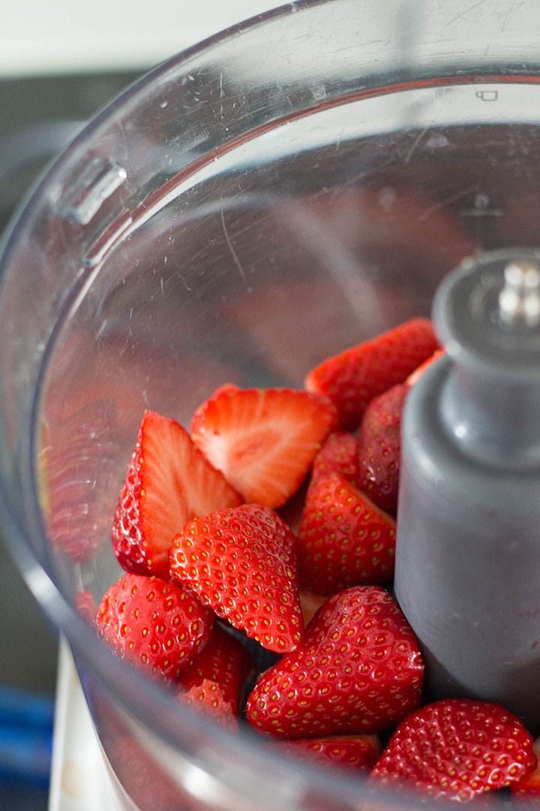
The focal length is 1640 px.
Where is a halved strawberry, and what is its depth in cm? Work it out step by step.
Pixel: (343, 671)
Opposite edges: (259, 730), (408, 626)
Span in pixels = sqrt((408 - 259)^2 + (730 - 626)^2) = 182 px
True span ≈ 3.6 cm
Depth = focal length * true span / span in pixels = 1640 * 3.6 / 182 = 32.4 cm
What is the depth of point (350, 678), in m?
0.322
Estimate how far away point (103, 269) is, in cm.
33.7
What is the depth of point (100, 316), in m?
0.337
